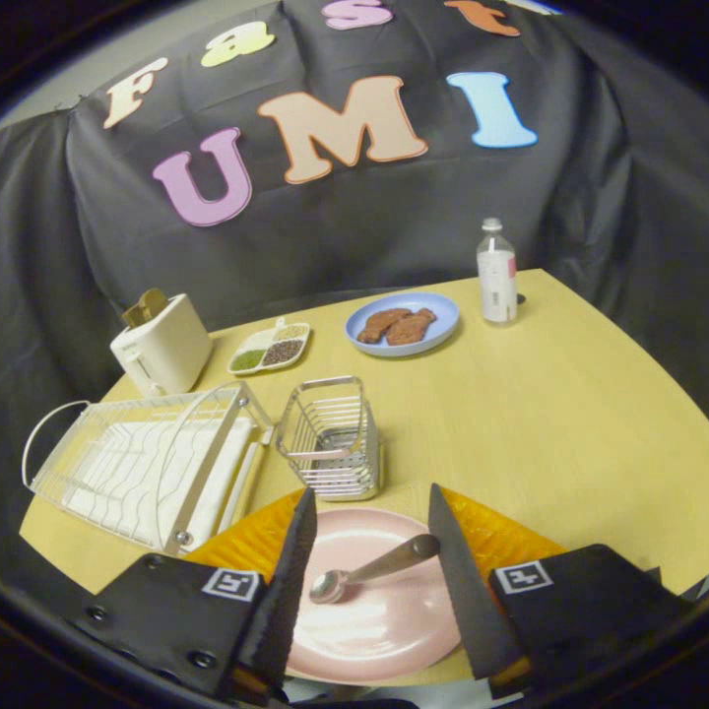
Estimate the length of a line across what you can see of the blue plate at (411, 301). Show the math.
Physical span ~ 21.0 cm
Opposite edges: (345, 332), (458, 317)
Span in pixels = sqrt((458 - 345)**2 + (332 - 317)**2) = 114 px
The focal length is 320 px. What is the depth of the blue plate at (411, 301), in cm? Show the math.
Distance from the camera = focal length * physical span / span in pixels = 320 * 21.0 / 114 = 58.9 cm
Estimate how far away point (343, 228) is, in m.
0.772
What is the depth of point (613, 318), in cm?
79.6
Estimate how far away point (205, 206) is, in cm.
71.9
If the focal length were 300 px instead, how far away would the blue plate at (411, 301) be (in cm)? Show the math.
Distance from the camera = focal length * physical span / span in pixels = 300 * 21.0 / 114 = 55.3 cm
